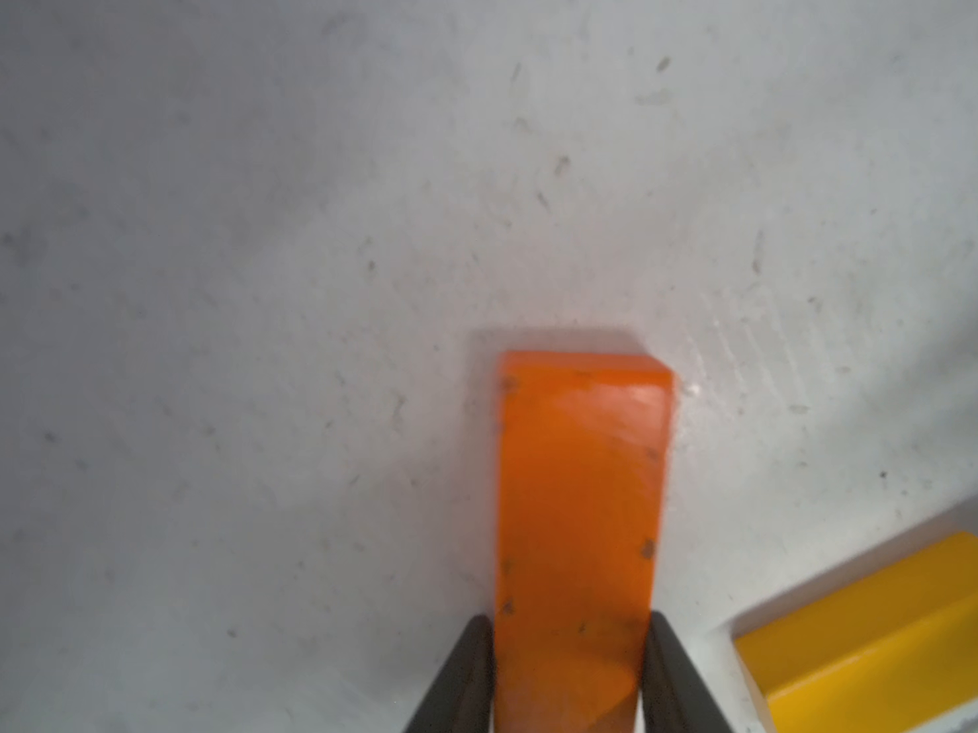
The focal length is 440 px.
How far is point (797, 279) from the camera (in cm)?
7.9
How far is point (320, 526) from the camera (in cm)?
8.3
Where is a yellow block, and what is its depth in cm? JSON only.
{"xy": [919, 637], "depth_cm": 9.0}
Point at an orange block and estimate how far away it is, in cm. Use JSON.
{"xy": [544, 620], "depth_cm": 7.8}
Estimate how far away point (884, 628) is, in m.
0.090
